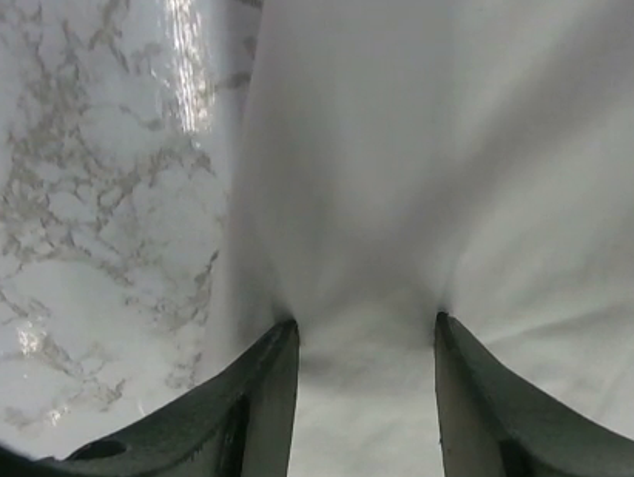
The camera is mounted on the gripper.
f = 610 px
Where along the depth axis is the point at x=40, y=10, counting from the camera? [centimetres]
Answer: About 11.1 centimetres
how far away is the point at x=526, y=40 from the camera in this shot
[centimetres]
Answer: About 11.3 centimetres
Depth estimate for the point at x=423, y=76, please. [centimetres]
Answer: About 11.7 centimetres
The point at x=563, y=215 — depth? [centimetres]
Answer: About 13.1 centimetres
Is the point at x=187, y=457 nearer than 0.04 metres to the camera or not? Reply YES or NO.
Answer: NO
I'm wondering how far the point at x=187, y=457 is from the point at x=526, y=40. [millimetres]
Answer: About 94 millimetres
